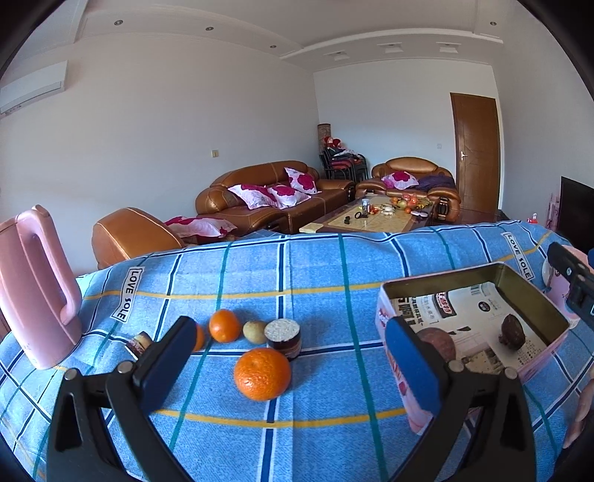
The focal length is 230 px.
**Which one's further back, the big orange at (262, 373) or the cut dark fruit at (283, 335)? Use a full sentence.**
Of the big orange at (262, 373) and the cut dark fruit at (283, 335), the camera is farther from the cut dark fruit.

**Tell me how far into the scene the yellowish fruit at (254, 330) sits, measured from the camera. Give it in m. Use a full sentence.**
In this image, the depth of the yellowish fruit at (254, 330) is roughly 0.215 meters.

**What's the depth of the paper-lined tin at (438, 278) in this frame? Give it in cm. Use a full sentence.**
The camera is separated from the paper-lined tin at (438, 278) by 22.1 centimeters.

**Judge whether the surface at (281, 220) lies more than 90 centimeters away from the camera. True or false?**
true

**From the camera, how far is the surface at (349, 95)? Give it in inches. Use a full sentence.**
From the lens, the surface at (349, 95) is about 134.3 inches away.

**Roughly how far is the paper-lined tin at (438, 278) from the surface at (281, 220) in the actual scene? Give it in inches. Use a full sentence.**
As the crow flies, the paper-lined tin at (438, 278) to the surface at (281, 220) is 74.3 inches.

